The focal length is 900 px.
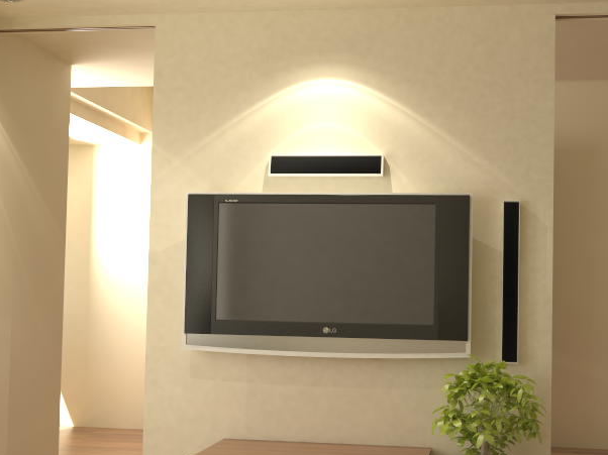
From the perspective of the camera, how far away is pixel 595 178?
23.7 feet

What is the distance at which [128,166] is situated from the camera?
803cm

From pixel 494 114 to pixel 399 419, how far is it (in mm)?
1515

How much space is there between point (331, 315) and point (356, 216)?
478 millimetres

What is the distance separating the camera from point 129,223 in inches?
315

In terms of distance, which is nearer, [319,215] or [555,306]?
[319,215]

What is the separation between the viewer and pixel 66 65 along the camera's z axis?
5.63 meters

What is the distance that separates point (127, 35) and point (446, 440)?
2755 mm

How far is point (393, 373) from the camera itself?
4.22 m

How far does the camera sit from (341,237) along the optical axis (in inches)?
166

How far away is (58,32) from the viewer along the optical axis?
15.8ft

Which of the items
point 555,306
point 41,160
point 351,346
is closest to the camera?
point 351,346

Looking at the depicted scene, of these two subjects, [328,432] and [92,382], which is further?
[92,382]

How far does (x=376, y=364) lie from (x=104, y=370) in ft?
14.0

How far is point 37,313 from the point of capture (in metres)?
5.27

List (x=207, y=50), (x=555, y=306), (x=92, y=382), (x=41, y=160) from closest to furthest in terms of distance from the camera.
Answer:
1. (x=207, y=50)
2. (x=41, y=160)
3. (x=555, y=306)
4. (x=92, y=382)

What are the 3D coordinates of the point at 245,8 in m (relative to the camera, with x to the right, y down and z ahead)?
(-0.28, -1.07, 4.45)

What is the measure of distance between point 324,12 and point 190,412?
2069 millimetres

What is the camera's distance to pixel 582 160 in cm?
727

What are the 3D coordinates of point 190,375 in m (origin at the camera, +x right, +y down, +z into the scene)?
(-0.56, 0.73, 4.42)

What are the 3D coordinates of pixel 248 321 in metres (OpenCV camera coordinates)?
(-0.26, 0.45, 4.26)

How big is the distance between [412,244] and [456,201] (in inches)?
11.2

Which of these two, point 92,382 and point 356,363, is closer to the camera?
point 356,363
